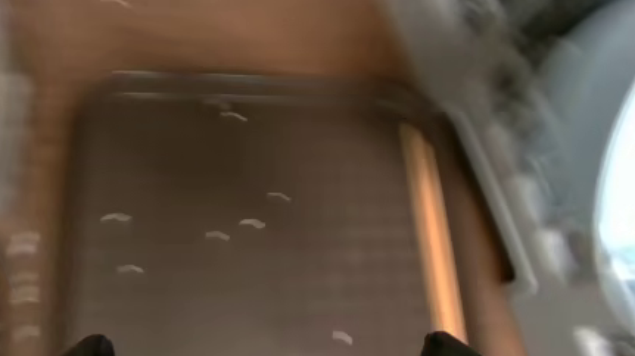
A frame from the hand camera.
Input: For this image, determine the depth of the point at <149, 158>.
Output: 34.5 cm
Input: How far away from the viewer does the point at <547, 159> sit?
Output: 34.0 cm
Input: What's the distance between the point at <72, 150> and the point at <87, 296>?
Output: 10.6 cm
Input: please estimate depth for the point at <176, 156>
Output: 35.1 cm
